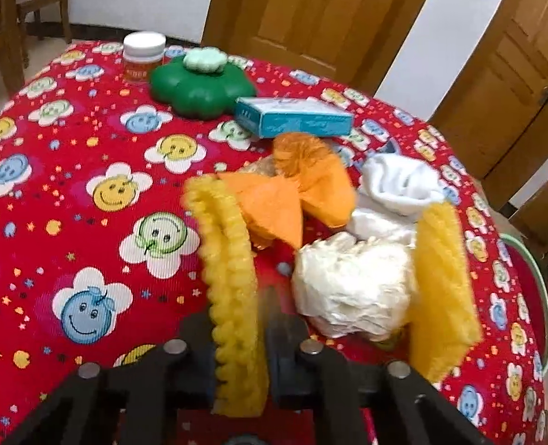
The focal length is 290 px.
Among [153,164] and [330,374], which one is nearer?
[330,374]

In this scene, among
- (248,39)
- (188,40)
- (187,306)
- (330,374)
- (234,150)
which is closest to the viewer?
(330,374)

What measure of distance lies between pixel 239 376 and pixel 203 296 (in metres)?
0.068

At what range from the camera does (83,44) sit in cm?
24.8

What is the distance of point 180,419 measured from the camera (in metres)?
0.095

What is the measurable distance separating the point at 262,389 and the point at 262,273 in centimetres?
8.1

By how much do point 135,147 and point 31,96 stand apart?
0.456ft

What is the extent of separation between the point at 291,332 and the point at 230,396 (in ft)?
0.086

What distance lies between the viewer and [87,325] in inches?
4.08

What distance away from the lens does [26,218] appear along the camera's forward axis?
4.59 inches

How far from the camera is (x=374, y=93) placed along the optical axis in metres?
1.360

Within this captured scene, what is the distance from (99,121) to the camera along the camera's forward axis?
178mm

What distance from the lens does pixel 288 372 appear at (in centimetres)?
6.7

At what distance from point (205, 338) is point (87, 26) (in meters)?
2.085

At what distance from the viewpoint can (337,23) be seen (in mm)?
1273

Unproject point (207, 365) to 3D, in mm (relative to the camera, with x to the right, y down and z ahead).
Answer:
(-17, 37, 66)

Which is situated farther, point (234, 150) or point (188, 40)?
point (188, 40)

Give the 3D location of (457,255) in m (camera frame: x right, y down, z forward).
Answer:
(0.075, 0.013, 0.099)

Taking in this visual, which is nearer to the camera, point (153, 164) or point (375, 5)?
point (153, 164)

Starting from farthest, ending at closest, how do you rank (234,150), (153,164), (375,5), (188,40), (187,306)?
(188,40) → (375,5) → (234,150) → (153,164) → (187,306)

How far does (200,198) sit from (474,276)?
0.249m

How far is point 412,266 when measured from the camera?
0.124 meters

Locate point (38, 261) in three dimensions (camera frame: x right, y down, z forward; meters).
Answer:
(-0.120, 0.021, 0.109)
